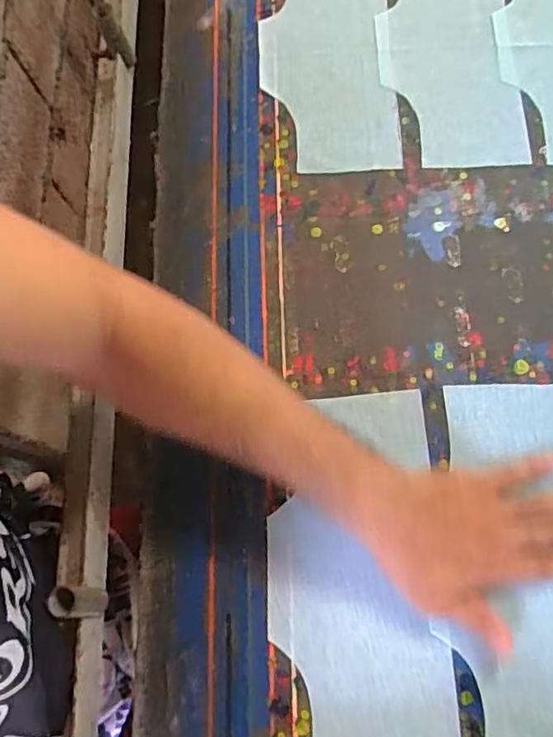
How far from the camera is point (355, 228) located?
1.794ft

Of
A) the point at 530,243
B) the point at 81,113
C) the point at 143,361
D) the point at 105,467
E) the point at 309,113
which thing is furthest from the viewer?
the point at 81,113

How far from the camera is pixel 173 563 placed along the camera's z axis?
47.4cm

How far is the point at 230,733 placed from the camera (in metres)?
0.43

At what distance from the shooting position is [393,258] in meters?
0.53

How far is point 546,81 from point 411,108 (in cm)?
14.6

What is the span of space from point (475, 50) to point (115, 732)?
75.9 centimetres

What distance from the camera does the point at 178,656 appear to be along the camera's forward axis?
1.485 ft

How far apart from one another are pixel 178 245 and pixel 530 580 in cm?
41.7

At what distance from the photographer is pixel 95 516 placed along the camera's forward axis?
462mm

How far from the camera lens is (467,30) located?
610mm

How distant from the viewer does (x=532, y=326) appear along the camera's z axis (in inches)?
19.90

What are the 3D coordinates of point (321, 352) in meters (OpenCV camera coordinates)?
(0.040, -0.014, 0.511)

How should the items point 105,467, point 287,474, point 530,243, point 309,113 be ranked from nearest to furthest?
point 287,474
point 105,467
point 530,243
point 309,113

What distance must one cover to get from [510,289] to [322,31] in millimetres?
341

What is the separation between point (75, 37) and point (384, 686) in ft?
5.65

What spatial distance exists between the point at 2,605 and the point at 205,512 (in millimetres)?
184

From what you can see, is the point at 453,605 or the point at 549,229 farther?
the point at 549,229

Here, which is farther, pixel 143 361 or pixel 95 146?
pixel 95 146

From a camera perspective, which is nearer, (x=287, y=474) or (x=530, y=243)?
(x=287, y=474)

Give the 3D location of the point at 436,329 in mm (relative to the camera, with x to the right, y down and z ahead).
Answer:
(143, -35, 512)

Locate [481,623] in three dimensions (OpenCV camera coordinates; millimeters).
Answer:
(153, 191, 427)

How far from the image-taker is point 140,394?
0.39 m
